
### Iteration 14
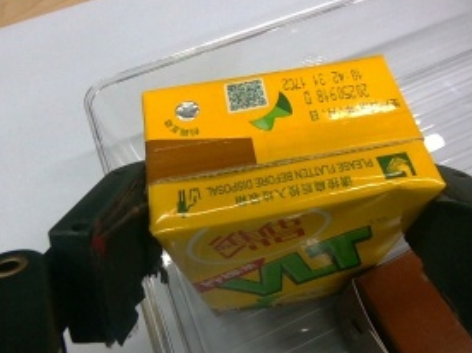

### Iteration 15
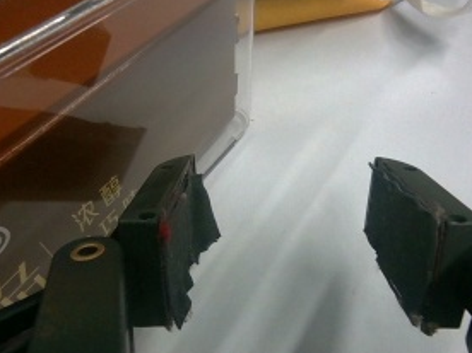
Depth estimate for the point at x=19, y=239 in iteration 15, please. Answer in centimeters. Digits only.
7.8

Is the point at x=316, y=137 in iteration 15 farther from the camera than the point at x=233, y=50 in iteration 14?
No.

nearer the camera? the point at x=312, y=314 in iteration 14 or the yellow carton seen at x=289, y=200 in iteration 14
yellow carton seen at x=289, y=200 in iteration 14

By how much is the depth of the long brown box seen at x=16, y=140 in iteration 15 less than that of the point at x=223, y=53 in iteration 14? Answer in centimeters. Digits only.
19.0

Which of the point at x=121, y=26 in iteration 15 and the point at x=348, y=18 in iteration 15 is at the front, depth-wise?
point at x=121, y=26 in iteration 15

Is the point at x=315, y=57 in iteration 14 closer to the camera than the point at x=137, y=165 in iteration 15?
No.

